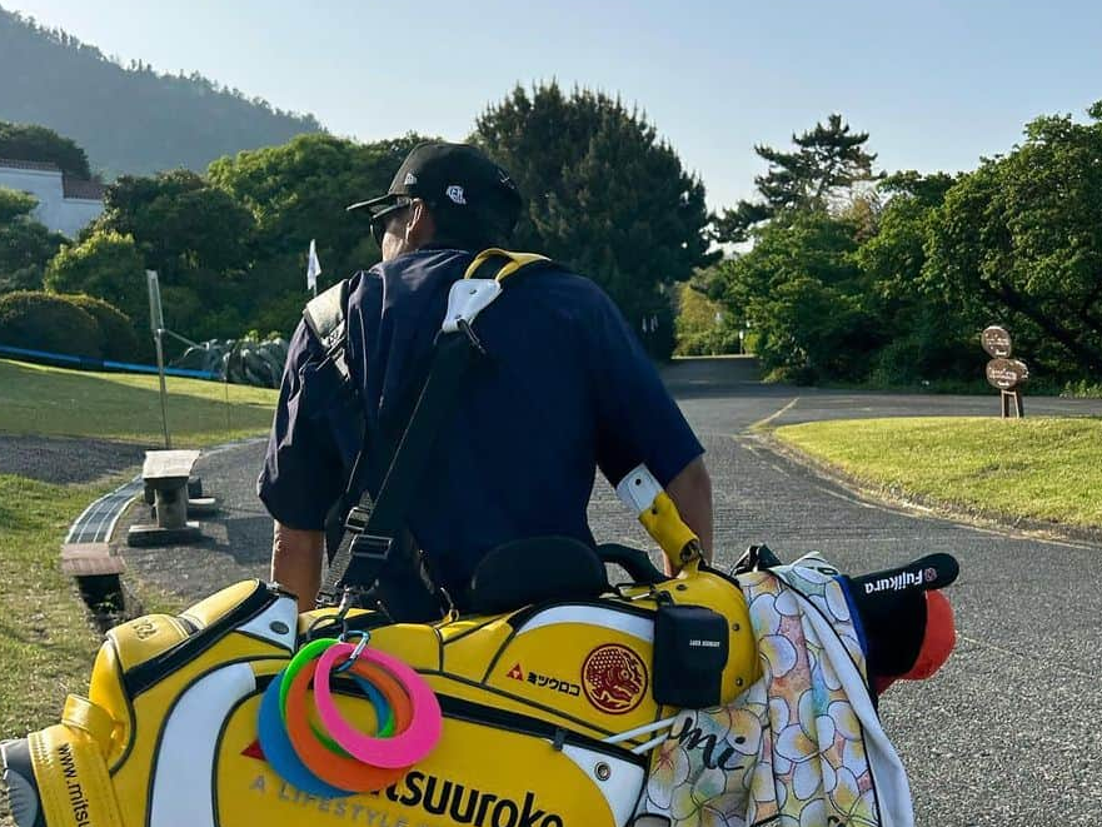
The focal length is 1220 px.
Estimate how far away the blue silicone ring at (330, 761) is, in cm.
145.2
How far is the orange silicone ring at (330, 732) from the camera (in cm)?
144.7
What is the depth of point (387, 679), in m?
1.476
